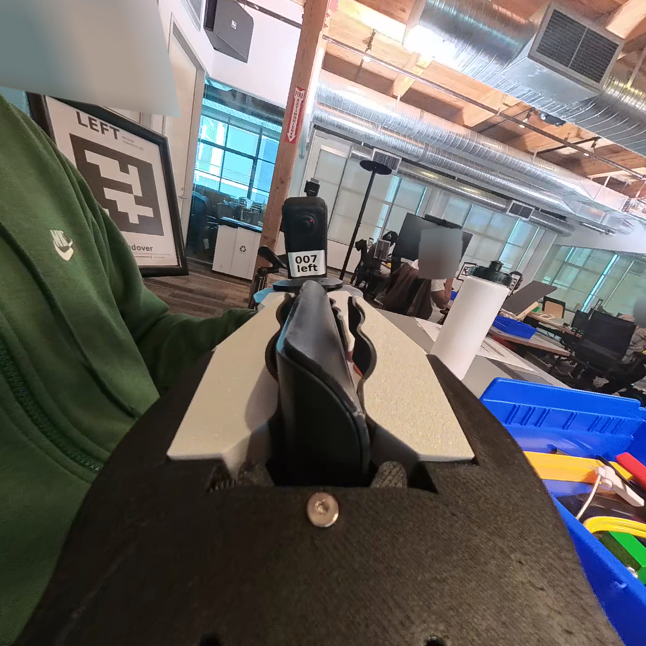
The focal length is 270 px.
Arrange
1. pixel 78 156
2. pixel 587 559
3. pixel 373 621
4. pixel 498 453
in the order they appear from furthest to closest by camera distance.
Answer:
pixel 78 156, pixel 587 559, pixel 498 453, pixel 373 621

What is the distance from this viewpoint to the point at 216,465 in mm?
62

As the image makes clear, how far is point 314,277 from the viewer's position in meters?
0.307

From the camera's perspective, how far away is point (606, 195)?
467.6 cm

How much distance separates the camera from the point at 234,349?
0.095 meters

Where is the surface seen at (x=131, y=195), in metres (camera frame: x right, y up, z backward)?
(-0.387, 0.257, -0.547)

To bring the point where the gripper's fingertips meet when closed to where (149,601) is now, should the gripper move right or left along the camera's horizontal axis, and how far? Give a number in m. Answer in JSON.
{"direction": "left", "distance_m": 0.025}

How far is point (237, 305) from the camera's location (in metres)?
2.997

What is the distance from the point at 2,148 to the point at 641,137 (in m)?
4.162

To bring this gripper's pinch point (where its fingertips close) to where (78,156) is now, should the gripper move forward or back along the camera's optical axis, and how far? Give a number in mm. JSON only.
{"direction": "forward", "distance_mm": 308}

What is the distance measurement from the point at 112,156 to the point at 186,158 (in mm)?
3971

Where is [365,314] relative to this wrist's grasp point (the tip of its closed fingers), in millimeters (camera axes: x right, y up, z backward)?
(19, -11, 36)

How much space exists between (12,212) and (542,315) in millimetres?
5821

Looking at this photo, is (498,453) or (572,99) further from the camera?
(572,99)

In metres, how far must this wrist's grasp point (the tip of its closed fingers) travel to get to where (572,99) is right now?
3.416

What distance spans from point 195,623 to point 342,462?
38mm

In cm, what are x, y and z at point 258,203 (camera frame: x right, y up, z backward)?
(-117.2, 216.9, -492.9)

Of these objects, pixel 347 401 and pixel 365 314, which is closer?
pixel 347 401

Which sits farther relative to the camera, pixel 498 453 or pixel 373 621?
pixel 498 453

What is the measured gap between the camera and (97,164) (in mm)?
490

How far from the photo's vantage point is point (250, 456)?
0.068 metres

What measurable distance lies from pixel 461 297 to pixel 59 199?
1.809 feet

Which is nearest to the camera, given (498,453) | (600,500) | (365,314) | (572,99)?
(498,453)

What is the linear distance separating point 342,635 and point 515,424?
34.8cm

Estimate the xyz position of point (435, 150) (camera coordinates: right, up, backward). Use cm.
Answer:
(203.8, 312.9, -490.8)

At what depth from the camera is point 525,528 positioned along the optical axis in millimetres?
52

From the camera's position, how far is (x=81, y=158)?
46.8 cm
